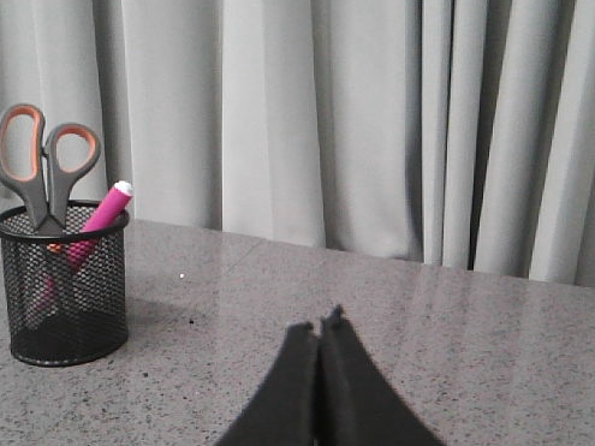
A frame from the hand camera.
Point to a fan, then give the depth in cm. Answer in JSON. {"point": null, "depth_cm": null}
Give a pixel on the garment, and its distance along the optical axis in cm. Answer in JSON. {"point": null, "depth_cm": null}
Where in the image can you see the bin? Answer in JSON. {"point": [63, 283]}
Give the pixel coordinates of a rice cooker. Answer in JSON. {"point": null}
